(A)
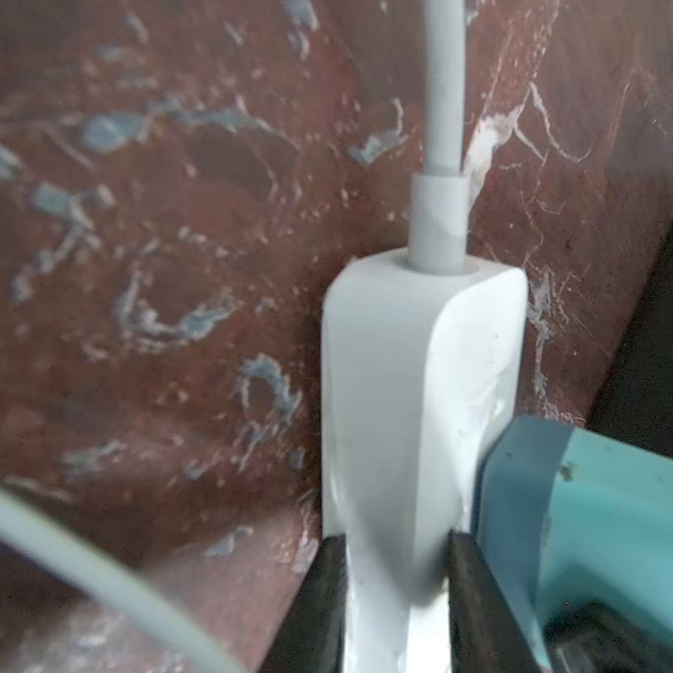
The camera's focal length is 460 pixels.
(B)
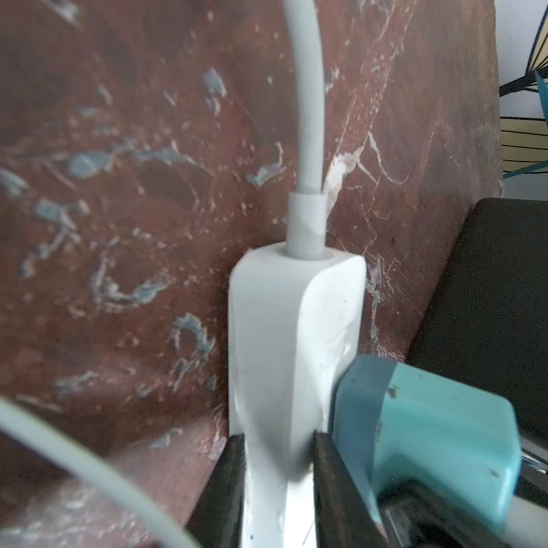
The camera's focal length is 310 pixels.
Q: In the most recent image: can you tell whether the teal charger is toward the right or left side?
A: right
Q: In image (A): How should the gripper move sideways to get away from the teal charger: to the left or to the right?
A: left
